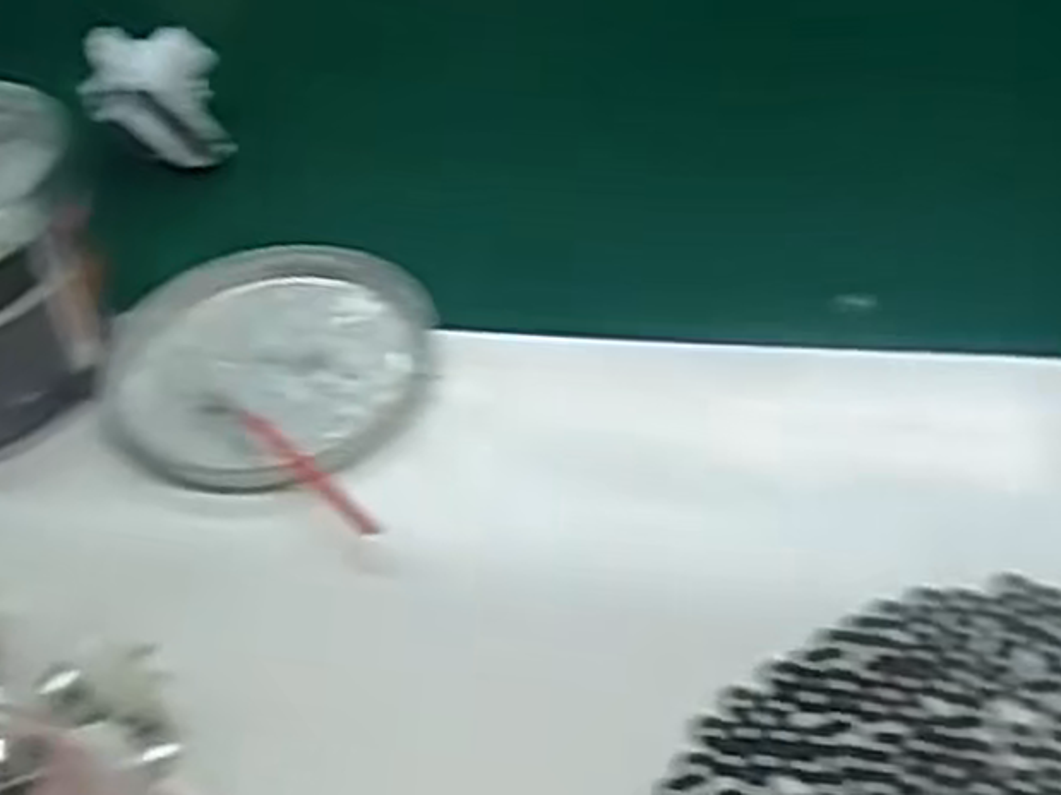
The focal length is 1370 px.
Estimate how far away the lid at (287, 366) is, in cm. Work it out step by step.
Edges: (103, 368), (433, 368)
Real size ≈ 13.4 cm
Size in the image = 433 - 103 = 330 px
Distance = focal length * real size / size in the image = 1370 * 13.4 / 330 = 55.6 cm
